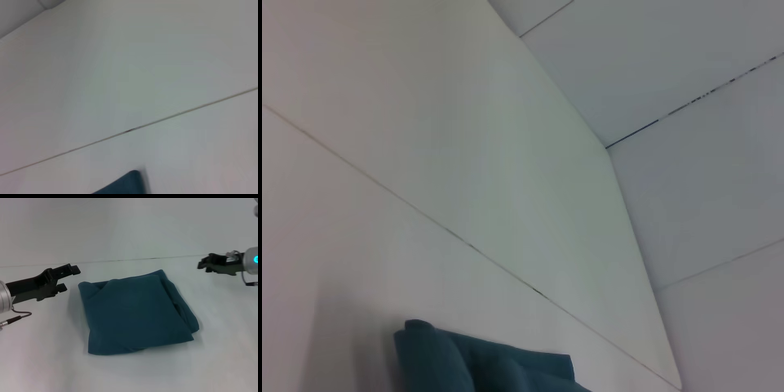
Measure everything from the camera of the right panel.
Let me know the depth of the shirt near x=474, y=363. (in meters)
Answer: Approx. 0.344 m
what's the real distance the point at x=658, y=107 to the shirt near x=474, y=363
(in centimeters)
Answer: Approx. 87.3 cm
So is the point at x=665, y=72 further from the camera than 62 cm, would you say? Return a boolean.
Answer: True
